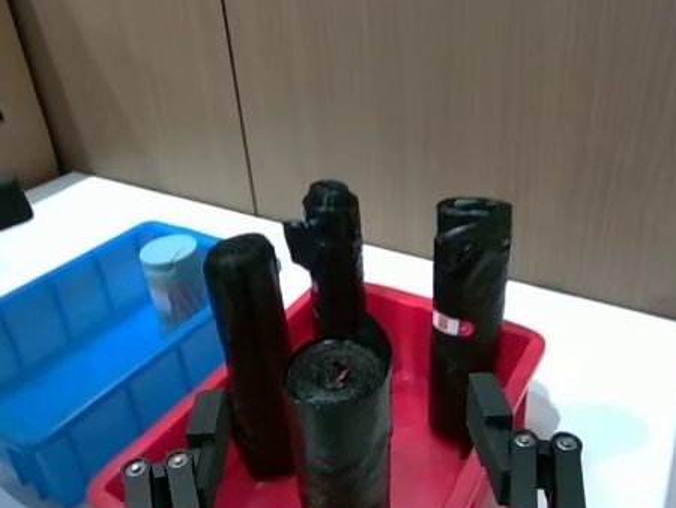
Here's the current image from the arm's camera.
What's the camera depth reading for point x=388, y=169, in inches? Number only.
23.5
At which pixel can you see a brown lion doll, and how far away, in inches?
can't see any brown lion doll
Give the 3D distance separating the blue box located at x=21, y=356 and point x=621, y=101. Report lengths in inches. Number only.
20.8
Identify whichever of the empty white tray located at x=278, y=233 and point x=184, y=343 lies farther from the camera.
no empty white tray visible
